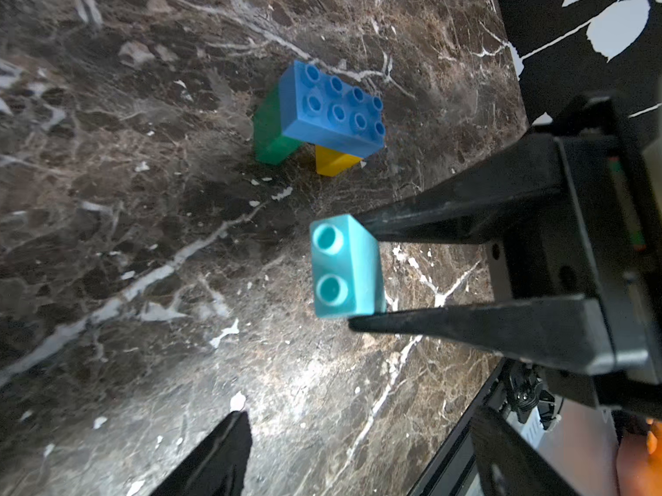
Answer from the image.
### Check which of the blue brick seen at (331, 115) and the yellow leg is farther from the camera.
yellow leg

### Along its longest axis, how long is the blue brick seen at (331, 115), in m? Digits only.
0.064

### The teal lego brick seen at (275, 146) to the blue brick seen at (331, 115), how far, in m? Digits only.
0.040

